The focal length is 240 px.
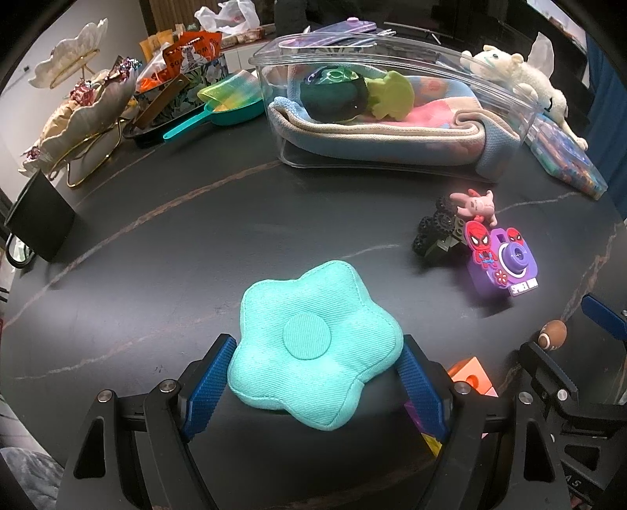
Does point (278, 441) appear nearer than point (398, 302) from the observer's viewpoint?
Yes

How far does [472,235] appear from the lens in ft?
0.404

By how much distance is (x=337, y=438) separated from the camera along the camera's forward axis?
0.100m

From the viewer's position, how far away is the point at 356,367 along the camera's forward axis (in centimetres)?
9.6

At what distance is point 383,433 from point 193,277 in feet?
0.478

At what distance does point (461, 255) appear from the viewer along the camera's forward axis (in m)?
0.141

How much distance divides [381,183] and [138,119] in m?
0.312

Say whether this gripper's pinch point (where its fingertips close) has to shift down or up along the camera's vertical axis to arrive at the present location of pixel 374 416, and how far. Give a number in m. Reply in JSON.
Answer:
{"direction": "down", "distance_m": 0.037}

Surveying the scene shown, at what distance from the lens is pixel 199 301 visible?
0.452ft

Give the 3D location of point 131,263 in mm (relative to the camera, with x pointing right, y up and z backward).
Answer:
(-148, 8, -155)

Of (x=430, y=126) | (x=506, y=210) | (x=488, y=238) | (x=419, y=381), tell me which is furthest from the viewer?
(x=430, y=126)

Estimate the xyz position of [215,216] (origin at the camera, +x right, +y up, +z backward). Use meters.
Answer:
(-0.074, 0.042, -0.168)

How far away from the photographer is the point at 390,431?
99mm

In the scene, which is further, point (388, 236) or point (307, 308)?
point (388, 236)

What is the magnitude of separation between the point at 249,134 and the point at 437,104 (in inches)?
8.33

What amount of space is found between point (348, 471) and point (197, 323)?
0.389 feet

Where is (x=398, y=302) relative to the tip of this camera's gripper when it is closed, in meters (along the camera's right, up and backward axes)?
(0.048, 0.018, 0.000)

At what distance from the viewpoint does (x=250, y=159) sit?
0.644 feet

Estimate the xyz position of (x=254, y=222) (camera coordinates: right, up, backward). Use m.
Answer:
(-0.042, 0.035, -0.162)

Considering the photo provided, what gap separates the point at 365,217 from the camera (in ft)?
0.519

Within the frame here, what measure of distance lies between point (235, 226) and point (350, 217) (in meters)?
0.080

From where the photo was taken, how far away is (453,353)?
0.114 m

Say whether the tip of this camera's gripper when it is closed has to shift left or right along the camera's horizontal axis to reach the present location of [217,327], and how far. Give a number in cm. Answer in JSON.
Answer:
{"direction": "left", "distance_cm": 5.5}

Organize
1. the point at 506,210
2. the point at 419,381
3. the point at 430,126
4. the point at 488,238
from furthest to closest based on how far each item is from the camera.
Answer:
the point at 430,126 > the point at 506,210 > the point at 488,238 > the point at 419,381

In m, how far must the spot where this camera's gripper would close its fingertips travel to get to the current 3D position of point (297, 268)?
0.041

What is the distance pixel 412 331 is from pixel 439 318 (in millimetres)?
19

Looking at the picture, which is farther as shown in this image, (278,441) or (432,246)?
(432,246)
